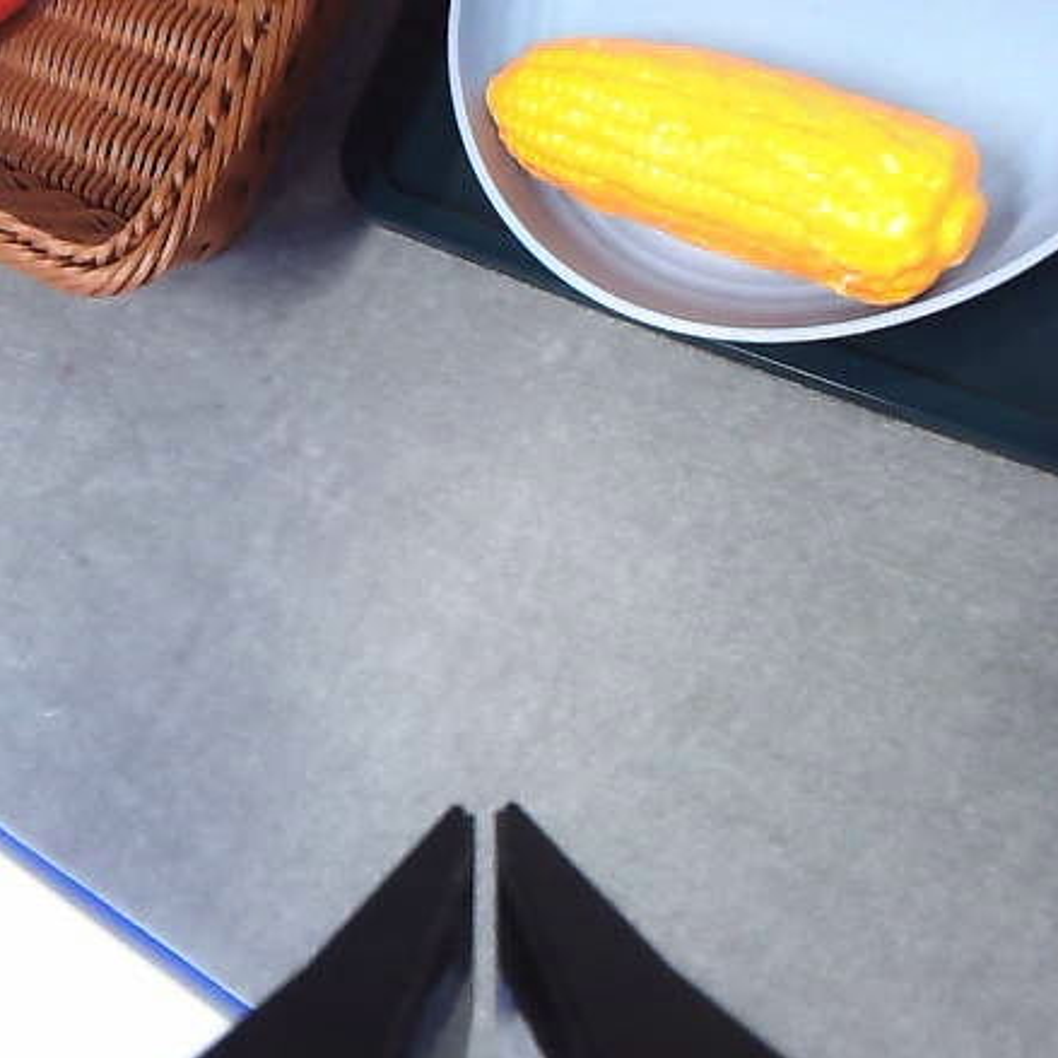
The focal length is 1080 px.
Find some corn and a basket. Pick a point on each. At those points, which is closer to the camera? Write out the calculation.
Corn: pixel (767, 167), depth ~ 25.9 cm
Basket: pixel (92, 143), depth ~ 37.7 cm
Depths: 25.9 < 37.7
Closer to the camera: corn
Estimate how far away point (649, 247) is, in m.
0.308
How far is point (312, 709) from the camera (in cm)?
32.8
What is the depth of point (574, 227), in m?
0.310
